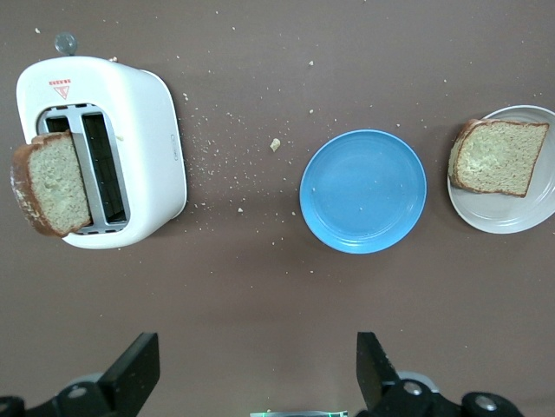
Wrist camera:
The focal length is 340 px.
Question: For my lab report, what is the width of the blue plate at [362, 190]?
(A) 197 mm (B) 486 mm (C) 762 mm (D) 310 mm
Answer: (A) 197 mm

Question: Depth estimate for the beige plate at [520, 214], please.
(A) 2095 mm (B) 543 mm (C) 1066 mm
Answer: (B) 543 mm

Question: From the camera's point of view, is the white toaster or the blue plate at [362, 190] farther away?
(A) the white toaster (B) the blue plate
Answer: (B) the blue plate

